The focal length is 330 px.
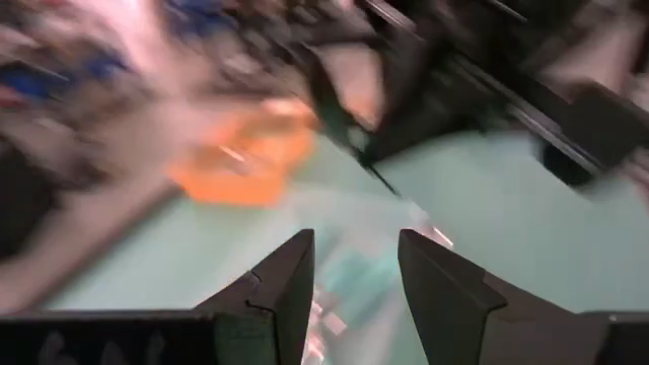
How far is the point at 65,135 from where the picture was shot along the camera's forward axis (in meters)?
3.164

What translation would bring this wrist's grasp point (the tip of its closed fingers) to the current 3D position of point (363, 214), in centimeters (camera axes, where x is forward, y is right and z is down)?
(37.9, 4.4, 2.4)

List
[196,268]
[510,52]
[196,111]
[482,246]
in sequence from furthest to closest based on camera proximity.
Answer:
[196,111] → [196,268] → [482,246] → [510,52]

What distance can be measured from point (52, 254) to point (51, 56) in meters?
2.184

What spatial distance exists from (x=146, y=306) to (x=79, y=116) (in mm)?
3938

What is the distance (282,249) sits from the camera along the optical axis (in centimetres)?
8.8

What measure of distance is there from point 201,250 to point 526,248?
43.4 cm

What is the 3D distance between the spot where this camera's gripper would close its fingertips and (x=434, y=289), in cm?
3.6

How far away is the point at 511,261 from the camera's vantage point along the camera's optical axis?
38.2 centimetres

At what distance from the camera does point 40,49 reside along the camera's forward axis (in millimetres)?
2915

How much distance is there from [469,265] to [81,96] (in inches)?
174.59

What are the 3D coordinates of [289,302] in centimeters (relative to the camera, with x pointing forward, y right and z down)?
(6.9, -0.8, 2.5)

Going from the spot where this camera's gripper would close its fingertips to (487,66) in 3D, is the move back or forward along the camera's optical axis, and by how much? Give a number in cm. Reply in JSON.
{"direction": "forward", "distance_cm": 6.3}

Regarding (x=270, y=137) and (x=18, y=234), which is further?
(x=18, y=234)

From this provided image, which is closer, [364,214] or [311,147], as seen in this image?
[364,214]

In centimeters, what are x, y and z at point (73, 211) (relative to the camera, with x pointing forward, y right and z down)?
(226.0, -176.5, 17.9)

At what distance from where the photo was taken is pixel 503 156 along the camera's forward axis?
55.9cm

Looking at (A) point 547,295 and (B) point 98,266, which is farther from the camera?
(B) point 98,266

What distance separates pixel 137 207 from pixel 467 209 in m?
0.549

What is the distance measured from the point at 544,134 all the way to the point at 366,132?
94mm

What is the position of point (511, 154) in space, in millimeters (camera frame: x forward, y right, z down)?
(561, 317, -53)

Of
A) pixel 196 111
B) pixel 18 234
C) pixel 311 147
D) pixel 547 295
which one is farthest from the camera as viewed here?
pixel 196 111

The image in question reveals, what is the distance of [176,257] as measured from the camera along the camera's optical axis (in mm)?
477

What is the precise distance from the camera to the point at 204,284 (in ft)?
1.392

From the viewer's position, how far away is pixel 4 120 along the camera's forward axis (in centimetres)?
295.8

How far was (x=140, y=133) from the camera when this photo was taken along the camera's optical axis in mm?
3300

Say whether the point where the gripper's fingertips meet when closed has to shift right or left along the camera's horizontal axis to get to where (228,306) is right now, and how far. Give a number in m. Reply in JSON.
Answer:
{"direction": "left", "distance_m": 0.028}
